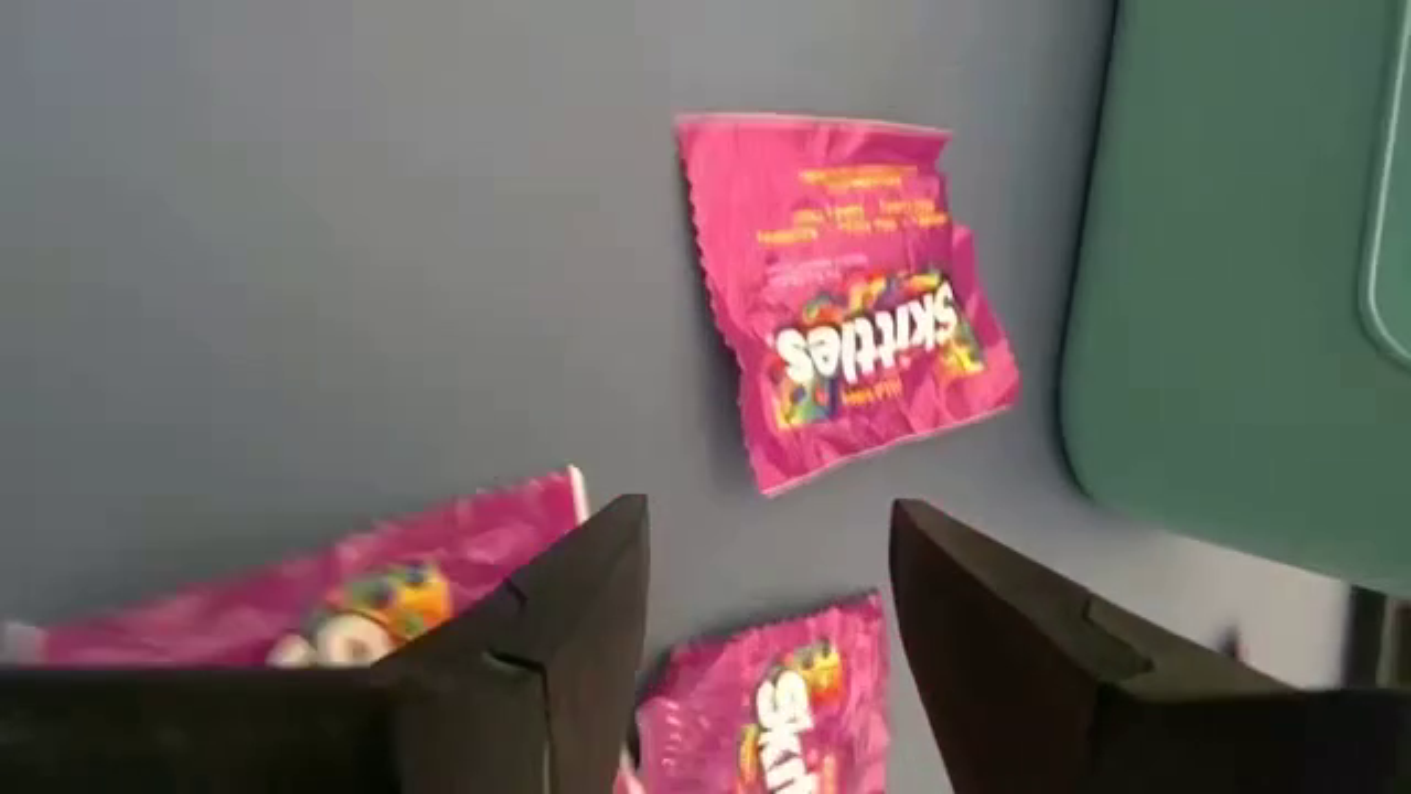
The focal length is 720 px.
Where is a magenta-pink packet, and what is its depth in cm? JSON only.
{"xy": [761, 715], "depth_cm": 14.2}
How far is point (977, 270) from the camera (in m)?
0.190
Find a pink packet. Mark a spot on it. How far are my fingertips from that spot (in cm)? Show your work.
Where the fingertips would meet: pixel (781, 522), depth ≈ 10.9 cm
Pink packet: pixel (854, 318), depth ≈ 15.2 cm
Ahead = object depth - fingertip depth = 15.2 - 10.9 = 4.3 cm
Right of the fingertips ≈ 2.0 cm
Down from the fingertips ≈ -3.6 cm
Distance = √(ahead² + right² + down²) = √(4.3² + 2.0² + (-3.6)²) = 6.0 cm
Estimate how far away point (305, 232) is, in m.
0.095
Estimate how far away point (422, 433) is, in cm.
10.4
